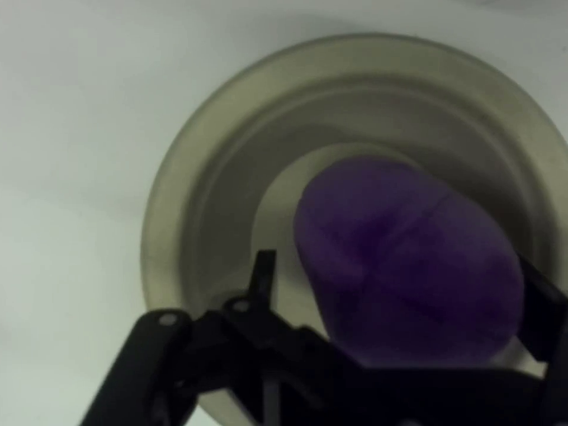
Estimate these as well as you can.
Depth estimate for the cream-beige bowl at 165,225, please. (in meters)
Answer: 0.150 m
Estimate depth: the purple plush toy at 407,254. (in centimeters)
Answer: 12.4 cm
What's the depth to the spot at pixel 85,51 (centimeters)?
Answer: 17.6 cm
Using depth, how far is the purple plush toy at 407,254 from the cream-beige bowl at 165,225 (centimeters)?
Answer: 8.1 cm
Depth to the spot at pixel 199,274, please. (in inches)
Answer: 6.4 in
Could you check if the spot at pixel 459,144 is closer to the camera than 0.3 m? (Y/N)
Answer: Y
